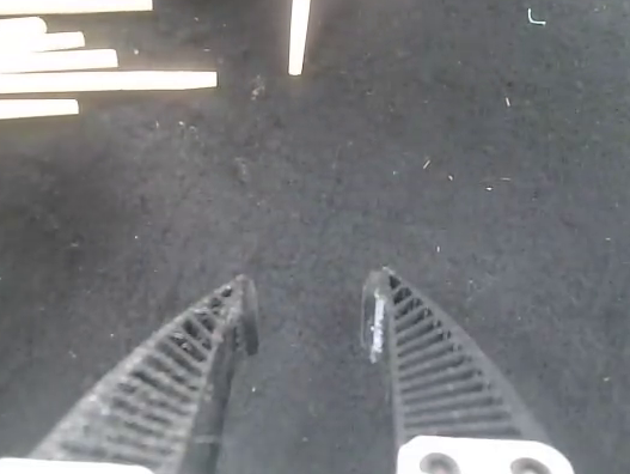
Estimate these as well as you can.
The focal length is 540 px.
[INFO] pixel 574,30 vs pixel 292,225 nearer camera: Pixel 292,225
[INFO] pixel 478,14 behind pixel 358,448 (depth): 1.1 inches
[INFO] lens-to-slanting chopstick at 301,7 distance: 4.4 inches
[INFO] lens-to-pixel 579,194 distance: 4.4 inches
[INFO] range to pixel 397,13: 4.6 inches
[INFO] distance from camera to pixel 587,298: 4.2 inches
